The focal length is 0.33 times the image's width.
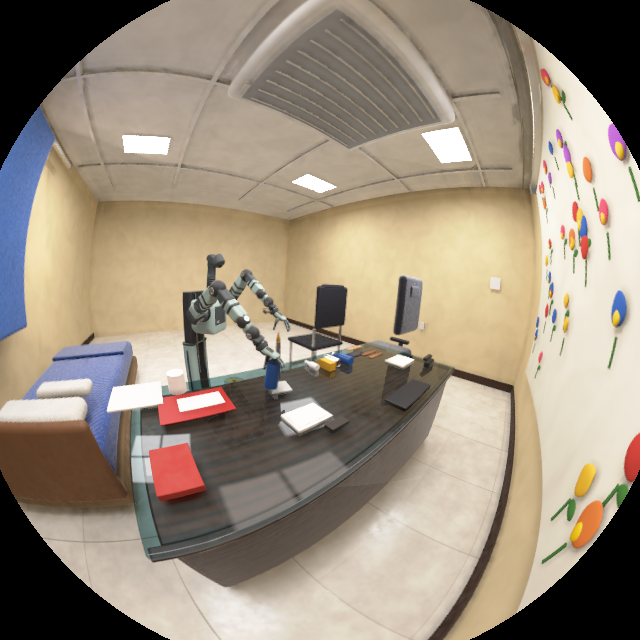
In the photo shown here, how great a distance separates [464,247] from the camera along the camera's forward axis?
2.717m

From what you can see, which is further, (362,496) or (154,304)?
(154,304)

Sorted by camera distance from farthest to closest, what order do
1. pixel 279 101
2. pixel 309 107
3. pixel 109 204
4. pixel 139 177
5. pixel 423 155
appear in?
1. pixel 109 204
2. pixel 139 177
3. pixel 423 155
4. pixel 309 107
5. pixel 279 101

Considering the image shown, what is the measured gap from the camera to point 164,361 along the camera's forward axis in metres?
2.717

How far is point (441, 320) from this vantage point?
124.15 inches

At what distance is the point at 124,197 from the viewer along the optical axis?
8.964 feet

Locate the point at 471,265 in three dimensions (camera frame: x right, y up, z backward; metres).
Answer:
(2.372, 0.853, -2.674)

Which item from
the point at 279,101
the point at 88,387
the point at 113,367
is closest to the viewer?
the point at 88,387

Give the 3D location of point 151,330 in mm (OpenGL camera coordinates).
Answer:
(-4098, -255, -4046)

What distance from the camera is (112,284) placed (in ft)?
10.415

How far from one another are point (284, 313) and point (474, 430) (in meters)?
5.866

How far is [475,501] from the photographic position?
800 millimetres

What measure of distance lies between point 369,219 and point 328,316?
278.0 cm

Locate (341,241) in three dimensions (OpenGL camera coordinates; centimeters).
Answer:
(49.4, 180.5, -465.7)

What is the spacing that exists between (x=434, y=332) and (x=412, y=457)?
2402 millimetres

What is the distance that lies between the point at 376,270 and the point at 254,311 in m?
3.645

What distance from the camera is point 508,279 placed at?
7.345 ft

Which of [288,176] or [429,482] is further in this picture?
[288,176]

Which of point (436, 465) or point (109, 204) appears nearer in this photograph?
point (436, 465)

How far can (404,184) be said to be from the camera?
2.976 m

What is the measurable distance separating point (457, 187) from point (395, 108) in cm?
242.1

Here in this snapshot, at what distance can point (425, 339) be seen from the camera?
3393 mm

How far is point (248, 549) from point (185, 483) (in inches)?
12.54
